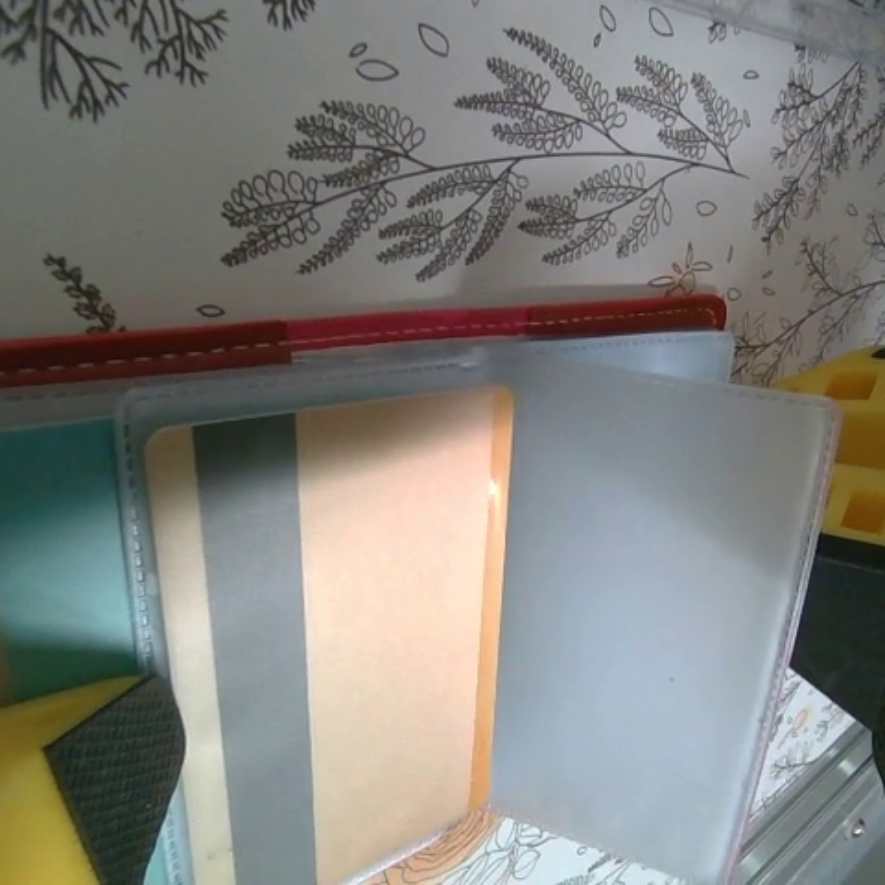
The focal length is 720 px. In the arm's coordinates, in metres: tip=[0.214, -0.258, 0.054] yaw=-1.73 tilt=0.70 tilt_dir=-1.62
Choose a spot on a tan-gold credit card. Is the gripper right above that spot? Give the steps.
Tan-gold credit card: at (386, 609)
Going straight down, the gripper lands at: (412, 614)
Offset right in the image: about -0.004 m
Offset up in the image: about 0.003 m
Image right, in the arm's axes = (cos(yaw), sin(yaw)) = (cos(-1.73), sin(-1.73)) = (-0.159, -0.987)
Image up, in the arm's axes = (-sin(yaw), cos(yaw)) = (0.987, -0.159)
Move = offset right * image right + offset up * image up = -0.004 * (-0.159, -0.987) + 0.003 * (0.987, -0.159) = (0.004, 0.003) m
Goal = tip + move = (0.214, -0.258) + (0.004, 0.003) = (0.218, -0.255) m
Distance to move = sqrt(0.004^2 + 0.003^2) = 0.005 m
Lined up (within 0.02 m)? 0.005 < 0.02, so yes
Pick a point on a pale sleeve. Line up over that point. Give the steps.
Pale sleeve: at (653, 609)
Going straight down, the gripper lands at: (412, 614)
Offset right in the image: about 0.031 m
Offset up in the image: about -0.001 m
Image right, in the arm's axes = (cos(yaw), sin(yaw)) = (cos(-1.73), sin(-1.73)) = (-0.159, -0.987)
Image up, in the arm's axes = (-sin(yaw), cos(yaw)) = (0.987, -0.159)
Move = offset right * image right + offset up * image up = 0.031 * (-0.159, -0.987) + (-0.001) * (0.987, -0.159) = (-0.006, -0.030) m
Goal = tip + move = (0.214, -0.258) + (-0.006, -0.030) = (0.208, -0.288) m
Distance to move = sqrt((-0.006)^2 + (-0.030)^2) = 0.031 m
Already lined up (within 0.02 m)? 0.031 >= 0.02, so no
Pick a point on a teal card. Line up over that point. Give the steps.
Teal card: at (41, 554)
Going straight down, the gripper lands at: (412, 614)
Offset right in the image: about -0.045 m
Offset up in the image: about 0.026 m
Image right, in the arm's axes = (cos(yaw), sin(yaw)) = (cos(-1.73), sin(-1.73)) = (-0.159, -0.987)
Image up, in the arm's axes = (-sin(yaw), cos(yaw)) = (0.987, -0.159)
Move = offset right * image right + offset up * image up = -0.045 * (-0.159, -0.987) + 0.026 * (0.987, -0.159) = (0.033, 0.040) m
Goal = tip + move = (0.214, -0.258) + (0.033, 0.040) = (0.247, -0.218) m
Distance to move = sqrt(0.033^2 + 0.040^2) = 0.052 m
Already lined up (within 0.02 m)? 0.052 >= 0.02, so no
